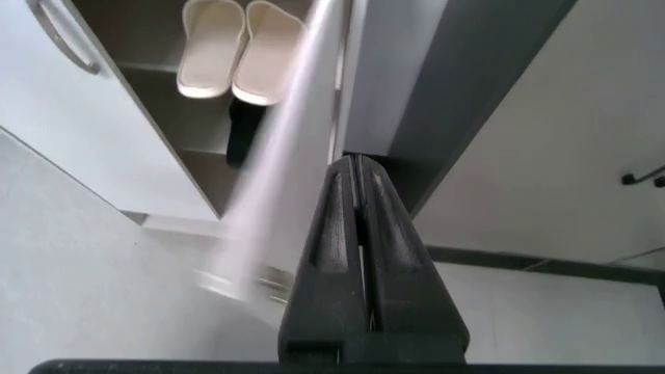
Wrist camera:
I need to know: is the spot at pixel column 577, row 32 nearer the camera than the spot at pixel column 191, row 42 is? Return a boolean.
true
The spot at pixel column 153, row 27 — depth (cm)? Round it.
around 52 cm
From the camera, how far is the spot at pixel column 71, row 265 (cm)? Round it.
around 99 cm
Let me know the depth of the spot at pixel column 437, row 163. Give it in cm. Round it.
around 54 cm
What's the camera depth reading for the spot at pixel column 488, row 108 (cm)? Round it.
around 41 cm
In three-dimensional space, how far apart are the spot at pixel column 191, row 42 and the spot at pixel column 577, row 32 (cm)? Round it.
around 48 cm
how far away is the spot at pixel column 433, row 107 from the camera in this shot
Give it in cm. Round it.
around 61 cm
